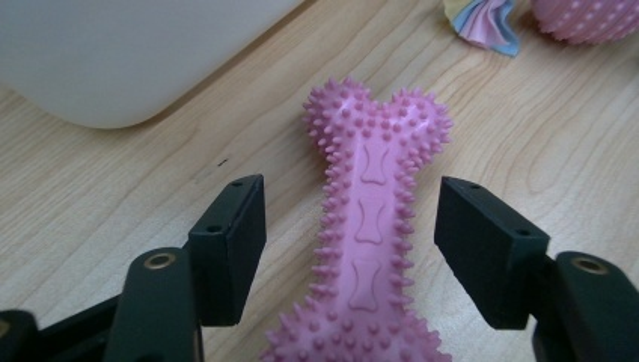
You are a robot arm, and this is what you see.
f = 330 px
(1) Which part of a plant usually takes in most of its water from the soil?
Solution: The roots usually take in most of a plant's water from the soil.
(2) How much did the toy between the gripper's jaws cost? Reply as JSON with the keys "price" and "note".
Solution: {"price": null, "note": "The photo doesn't show what it cost, so I can't tell."}
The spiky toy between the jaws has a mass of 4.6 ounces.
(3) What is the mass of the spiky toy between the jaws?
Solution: The spiky toy has a mass of 4.6 ounces.
(4) In this photo, does the spot at pixel <116, 279> lie less than 4 inches from the point the shot was taken from?
Solution: No
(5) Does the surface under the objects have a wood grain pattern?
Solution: Yes, the surface has a light wood grain pattern.
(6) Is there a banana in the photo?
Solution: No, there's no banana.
